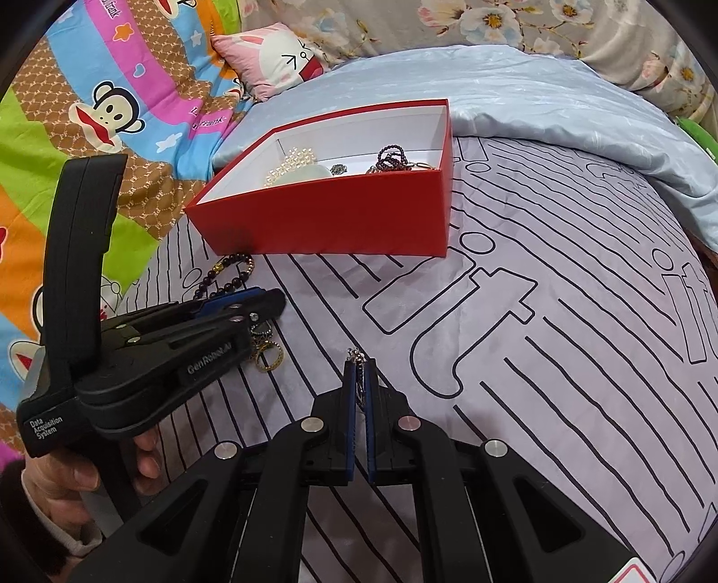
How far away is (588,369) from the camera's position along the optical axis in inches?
4.37

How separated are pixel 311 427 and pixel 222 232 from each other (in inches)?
8.32

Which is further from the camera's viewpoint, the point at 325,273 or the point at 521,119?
the point at 521,119

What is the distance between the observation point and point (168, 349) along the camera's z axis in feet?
0.263

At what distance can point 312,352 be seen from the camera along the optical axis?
0.168m

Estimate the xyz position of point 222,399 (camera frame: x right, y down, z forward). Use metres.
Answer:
(-0.092, 0.065, 0.162)

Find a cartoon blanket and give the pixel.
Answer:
[111,111]

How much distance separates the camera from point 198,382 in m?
0.089

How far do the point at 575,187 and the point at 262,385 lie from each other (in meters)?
0.315

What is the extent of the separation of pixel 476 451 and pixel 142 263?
497mm

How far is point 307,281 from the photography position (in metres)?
0.203

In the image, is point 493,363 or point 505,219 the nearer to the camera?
point 493,363

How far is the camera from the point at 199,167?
421 mm

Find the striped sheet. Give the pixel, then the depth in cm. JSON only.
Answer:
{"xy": [560, 358], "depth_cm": 12.1}

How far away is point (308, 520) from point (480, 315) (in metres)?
0.148

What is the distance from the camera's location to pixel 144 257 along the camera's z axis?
1.186 ft

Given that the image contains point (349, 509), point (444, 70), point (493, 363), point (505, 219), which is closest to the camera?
point (349, 509)

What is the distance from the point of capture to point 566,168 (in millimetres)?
211

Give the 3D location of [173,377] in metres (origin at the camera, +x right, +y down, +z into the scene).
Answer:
(-0.068, 0.027, 0.082)
